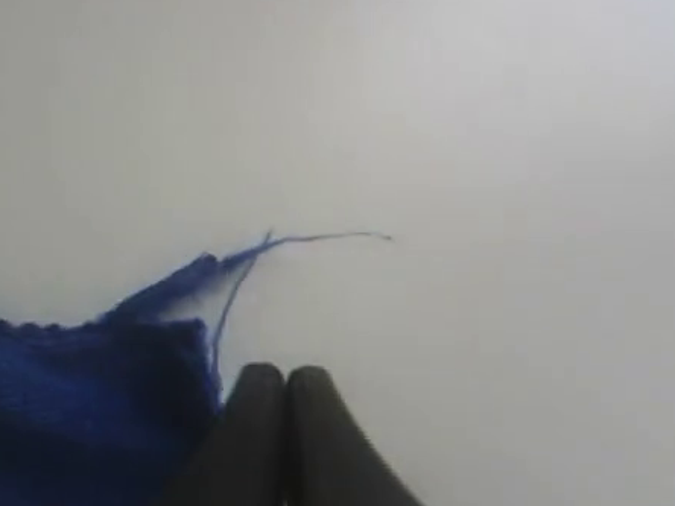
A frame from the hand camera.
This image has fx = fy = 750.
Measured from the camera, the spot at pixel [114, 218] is 5.9 in away.
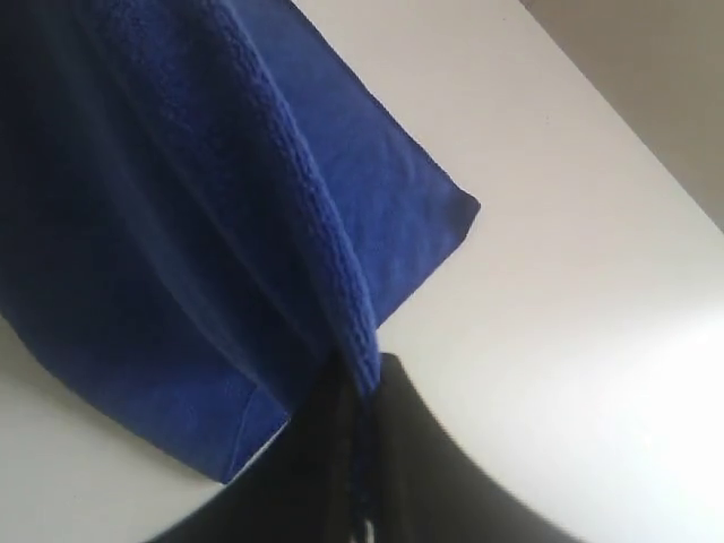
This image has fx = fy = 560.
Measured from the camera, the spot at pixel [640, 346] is 20.0 in away.
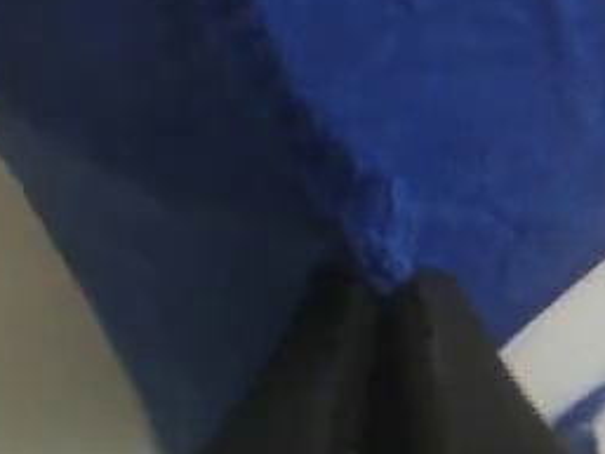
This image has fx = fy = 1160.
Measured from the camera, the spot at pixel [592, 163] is 17.4 in away.
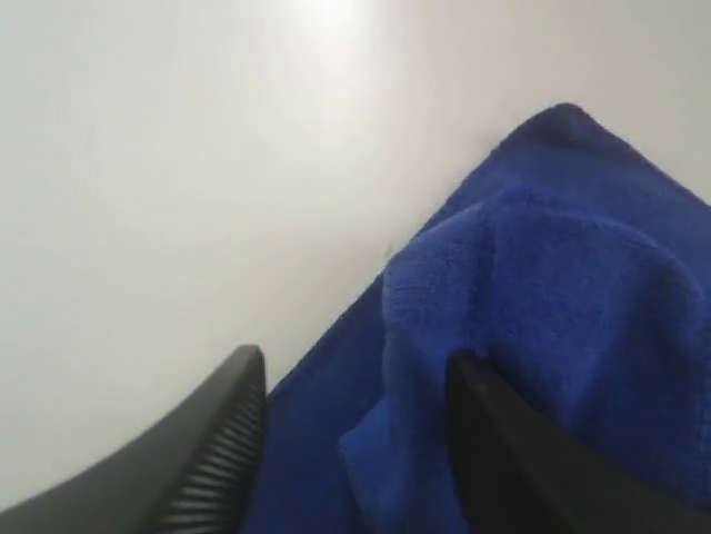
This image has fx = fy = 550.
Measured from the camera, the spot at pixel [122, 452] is 3.0 in away.
